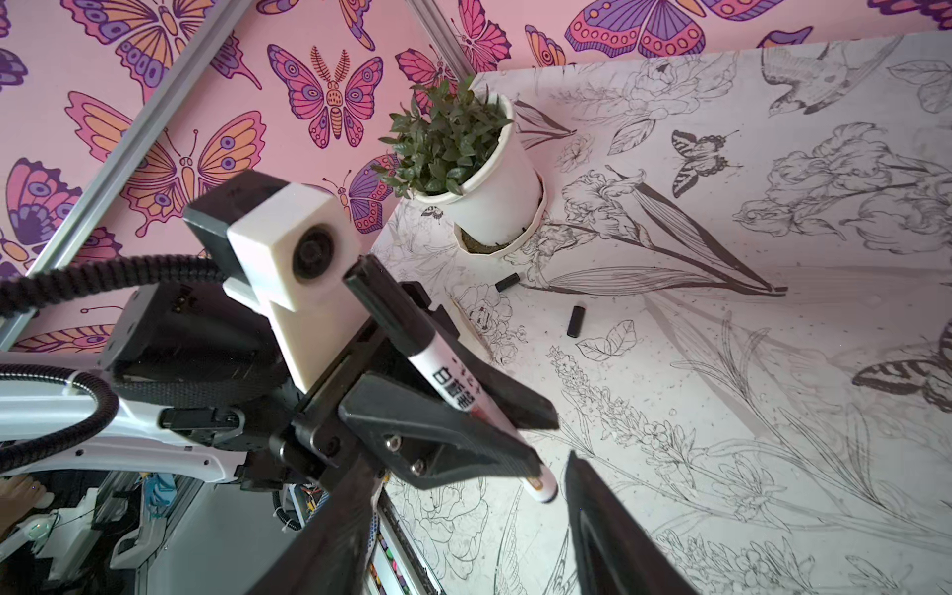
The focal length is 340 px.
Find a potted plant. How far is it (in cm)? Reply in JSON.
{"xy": [464, 170], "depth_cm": 40.0}
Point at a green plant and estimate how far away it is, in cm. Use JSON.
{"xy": [444, 145], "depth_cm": 40.1}
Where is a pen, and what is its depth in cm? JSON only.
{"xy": [418, 341], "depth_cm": 11.4}
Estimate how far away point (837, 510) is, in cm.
24.0
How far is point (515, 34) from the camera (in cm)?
63.6
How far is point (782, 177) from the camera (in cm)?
34.0
